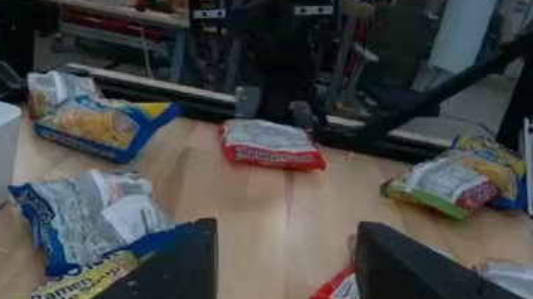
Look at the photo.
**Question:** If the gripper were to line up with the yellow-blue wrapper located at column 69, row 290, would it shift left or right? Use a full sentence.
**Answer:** The yellow-blue wrapper located at column 69, row 290 is positioned to the gripper's left.

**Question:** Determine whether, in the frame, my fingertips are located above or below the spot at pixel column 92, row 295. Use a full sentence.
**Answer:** The fingertips appear above the spot at pixel column 92, row 295 in the frame.

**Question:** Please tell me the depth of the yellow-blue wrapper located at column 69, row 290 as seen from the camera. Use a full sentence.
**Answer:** The camera sees the yellow-blue wrapper located at column 69, row 290 at a depth of 289 mm.

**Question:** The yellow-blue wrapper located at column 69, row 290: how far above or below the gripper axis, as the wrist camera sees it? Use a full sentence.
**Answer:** In the tool frame, the yellow-blue wrapper located at column 69, row 290's up/down displacement from the approach line is 116 mm down.

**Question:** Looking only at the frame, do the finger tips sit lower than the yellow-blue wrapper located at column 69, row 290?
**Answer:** No.

